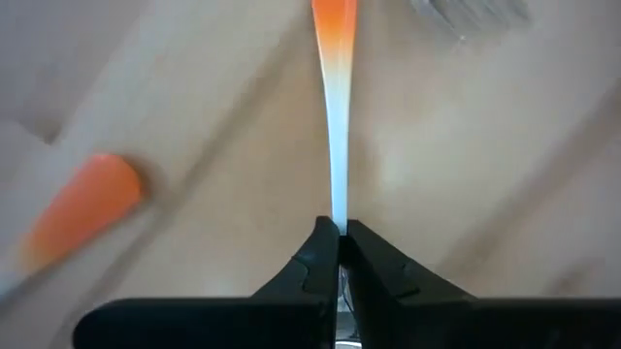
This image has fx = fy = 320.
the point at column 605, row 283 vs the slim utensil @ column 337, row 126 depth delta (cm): 2.4
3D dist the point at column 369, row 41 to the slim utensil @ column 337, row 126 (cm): 2.8
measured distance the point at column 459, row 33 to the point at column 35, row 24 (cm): 12.9
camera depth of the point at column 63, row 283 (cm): 11.1
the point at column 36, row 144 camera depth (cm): 10.0
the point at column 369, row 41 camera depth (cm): 9.9
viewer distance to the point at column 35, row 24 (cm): 9.2
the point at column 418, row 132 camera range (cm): 10.7
